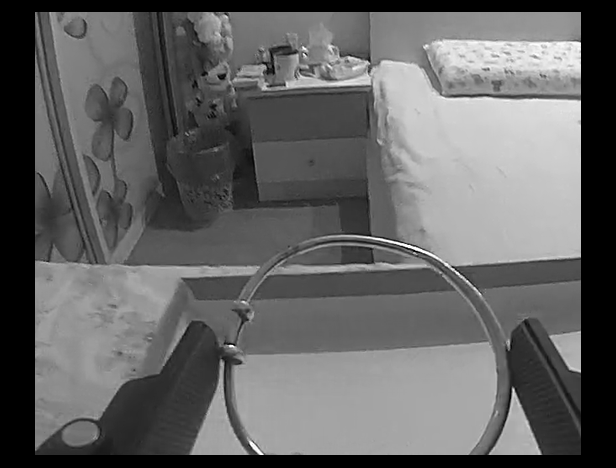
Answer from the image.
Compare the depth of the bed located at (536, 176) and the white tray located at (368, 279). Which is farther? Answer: bed
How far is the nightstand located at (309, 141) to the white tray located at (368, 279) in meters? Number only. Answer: 1.65
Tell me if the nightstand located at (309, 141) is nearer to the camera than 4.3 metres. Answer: yes
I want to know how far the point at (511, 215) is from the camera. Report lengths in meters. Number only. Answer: 0.97
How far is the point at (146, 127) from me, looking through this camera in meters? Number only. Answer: 1.96
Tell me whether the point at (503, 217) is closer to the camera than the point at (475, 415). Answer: no
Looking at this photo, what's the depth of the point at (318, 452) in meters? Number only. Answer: 0.21
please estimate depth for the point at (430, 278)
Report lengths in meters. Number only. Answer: 0.27
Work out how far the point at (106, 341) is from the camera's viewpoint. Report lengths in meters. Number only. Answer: 0.28
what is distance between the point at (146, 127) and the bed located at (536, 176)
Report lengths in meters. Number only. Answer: 1.49
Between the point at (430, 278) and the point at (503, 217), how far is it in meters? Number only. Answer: 0.77
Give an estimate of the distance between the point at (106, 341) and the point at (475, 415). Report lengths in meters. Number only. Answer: 0.20
